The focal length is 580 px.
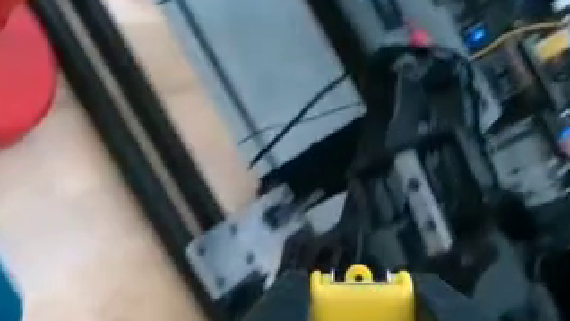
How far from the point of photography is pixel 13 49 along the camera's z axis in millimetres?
408

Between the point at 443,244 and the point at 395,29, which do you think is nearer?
the point at 443,244

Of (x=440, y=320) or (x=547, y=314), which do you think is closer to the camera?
(x=440, y=320)

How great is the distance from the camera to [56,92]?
461 millimetres

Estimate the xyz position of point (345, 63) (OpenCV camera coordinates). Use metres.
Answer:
(0.075, -0.120, 0.728)

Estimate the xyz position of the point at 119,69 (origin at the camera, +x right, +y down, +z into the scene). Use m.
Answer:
(-0.143, -0.079, 0.511)

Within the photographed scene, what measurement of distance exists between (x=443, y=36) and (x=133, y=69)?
0.666 meters

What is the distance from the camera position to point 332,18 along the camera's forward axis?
2.385 ft

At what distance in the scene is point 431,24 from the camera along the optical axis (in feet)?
3.188

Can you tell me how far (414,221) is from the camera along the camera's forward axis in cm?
26.8

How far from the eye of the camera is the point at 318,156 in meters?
0.693

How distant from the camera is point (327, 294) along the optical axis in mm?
91

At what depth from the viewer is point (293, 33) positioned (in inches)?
121.33

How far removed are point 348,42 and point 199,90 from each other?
20.6 cm

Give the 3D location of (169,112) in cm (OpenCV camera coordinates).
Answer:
(-10.9, -4.5, 55.7)

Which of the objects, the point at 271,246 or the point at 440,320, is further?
the point at 271,246

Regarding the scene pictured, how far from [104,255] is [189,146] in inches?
6.30

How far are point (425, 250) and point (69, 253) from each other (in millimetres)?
255

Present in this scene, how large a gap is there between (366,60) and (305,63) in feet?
7.727

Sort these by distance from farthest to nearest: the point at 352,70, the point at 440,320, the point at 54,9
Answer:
the point at 352,70 → the point at 54,9 → the point at 440,320

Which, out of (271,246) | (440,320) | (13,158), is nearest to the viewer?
(440,320)

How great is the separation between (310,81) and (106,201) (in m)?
2.582

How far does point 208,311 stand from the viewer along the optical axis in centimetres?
46.8
